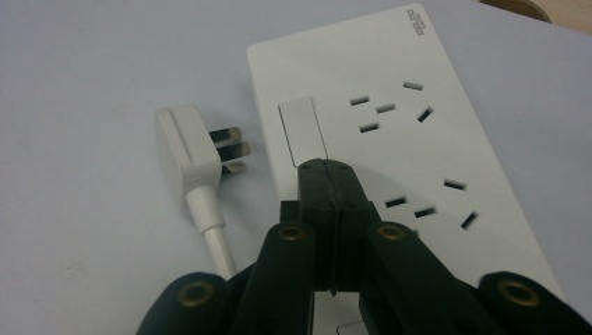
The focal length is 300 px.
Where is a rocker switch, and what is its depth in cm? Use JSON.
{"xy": [300, 129], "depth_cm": 12.2}
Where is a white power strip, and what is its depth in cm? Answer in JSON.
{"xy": [390, 105], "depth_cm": 12.2}
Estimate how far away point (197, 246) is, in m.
0.138
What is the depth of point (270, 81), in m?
0.132
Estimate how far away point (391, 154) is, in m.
0.116
